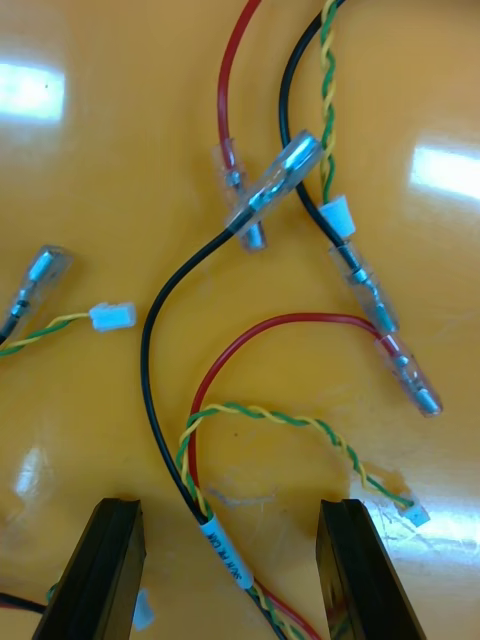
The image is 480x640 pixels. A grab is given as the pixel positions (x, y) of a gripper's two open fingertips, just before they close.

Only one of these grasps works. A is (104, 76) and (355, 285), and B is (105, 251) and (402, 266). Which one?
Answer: A

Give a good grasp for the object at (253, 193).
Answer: [[155, 159], [358, 195]]

